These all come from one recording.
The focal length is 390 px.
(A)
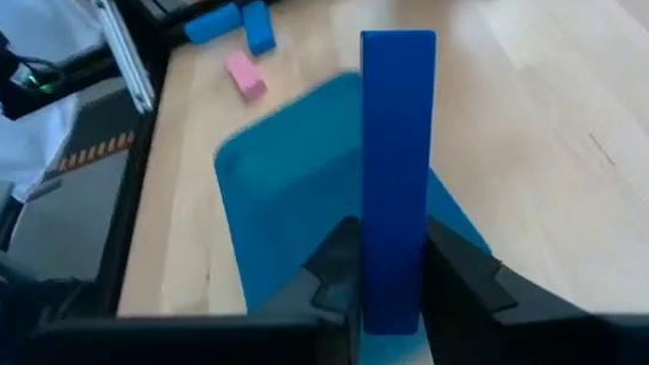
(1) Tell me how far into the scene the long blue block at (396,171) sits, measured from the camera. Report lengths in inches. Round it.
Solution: approximately 3 inches
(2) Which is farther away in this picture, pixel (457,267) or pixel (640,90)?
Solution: pixel (640,90)
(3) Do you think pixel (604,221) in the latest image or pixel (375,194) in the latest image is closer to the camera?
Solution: pixel (375,194) in the latest image
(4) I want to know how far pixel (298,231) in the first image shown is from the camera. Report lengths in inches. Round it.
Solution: approximately 11 inches
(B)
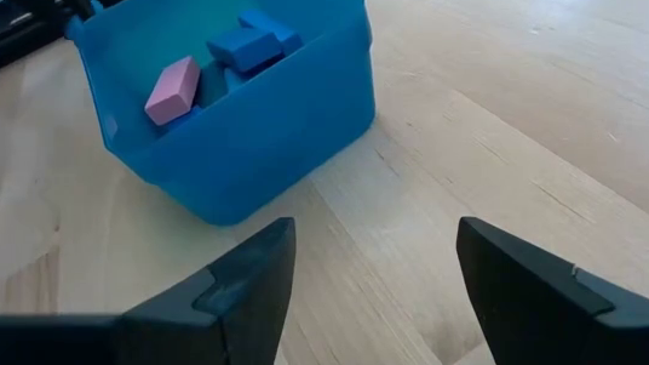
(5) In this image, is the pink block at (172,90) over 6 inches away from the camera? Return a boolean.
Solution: true
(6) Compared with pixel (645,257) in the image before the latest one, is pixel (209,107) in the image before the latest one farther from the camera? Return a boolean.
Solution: true
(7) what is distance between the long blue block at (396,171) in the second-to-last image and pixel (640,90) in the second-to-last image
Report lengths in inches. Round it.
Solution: approximately 11 inches
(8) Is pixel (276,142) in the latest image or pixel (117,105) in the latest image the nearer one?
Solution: pixel (276,142) in the latest image
